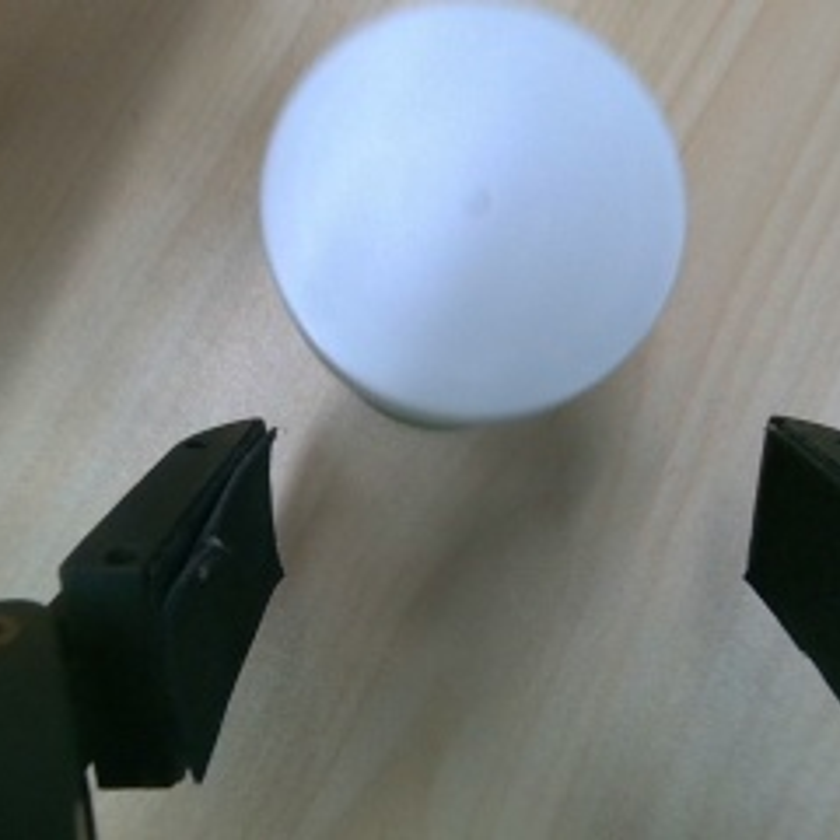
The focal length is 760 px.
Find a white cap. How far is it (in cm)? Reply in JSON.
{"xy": [474, 197], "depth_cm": 7.2}
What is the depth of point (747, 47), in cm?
13.3
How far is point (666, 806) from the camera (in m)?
0.132
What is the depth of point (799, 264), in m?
0.134
